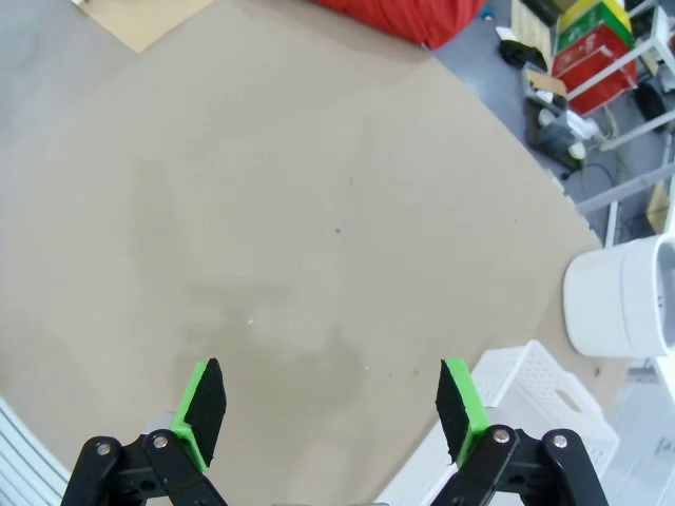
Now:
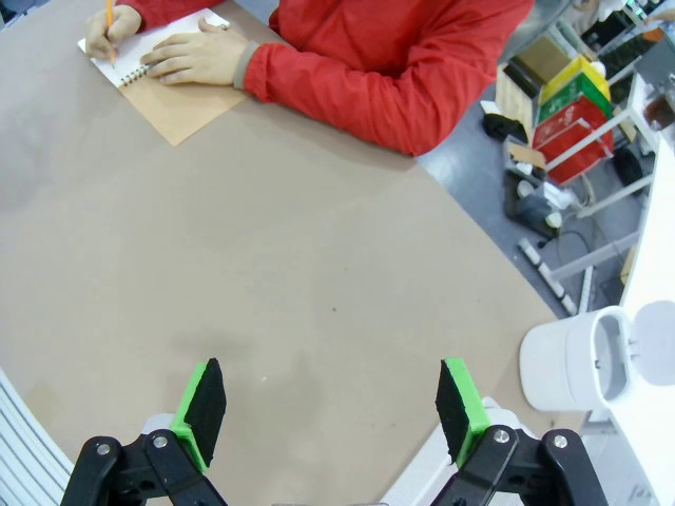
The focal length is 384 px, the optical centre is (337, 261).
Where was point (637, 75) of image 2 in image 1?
[658, 7]
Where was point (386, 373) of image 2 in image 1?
[405, 310]
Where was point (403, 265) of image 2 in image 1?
[422, 174]
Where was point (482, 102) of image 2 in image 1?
[497, 29]
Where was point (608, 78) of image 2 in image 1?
[627, 10]
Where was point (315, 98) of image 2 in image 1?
out of view
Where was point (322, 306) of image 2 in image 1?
[320, 225]
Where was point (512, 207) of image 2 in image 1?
[533, 136]
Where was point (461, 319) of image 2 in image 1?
[495, 243]
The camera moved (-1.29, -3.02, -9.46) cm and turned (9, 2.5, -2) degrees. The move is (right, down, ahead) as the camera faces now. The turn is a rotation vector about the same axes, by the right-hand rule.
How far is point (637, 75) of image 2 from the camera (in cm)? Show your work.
Same point in image 1: (658, 7)
Lens distortion: too large to triangulate
Estimated depth ≈ 153.1 cm
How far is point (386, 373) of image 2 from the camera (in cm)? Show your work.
Same point in image 1: (405, 310)
Lens distortion: small
Without the rotation = (405, 310) rotated by (-9, -2.5, 2) degrees = (387, 375)
Shift in y = 375 - 373 = 2 px, too small to triangulate
Estimated depth ≈ 43.7 cm
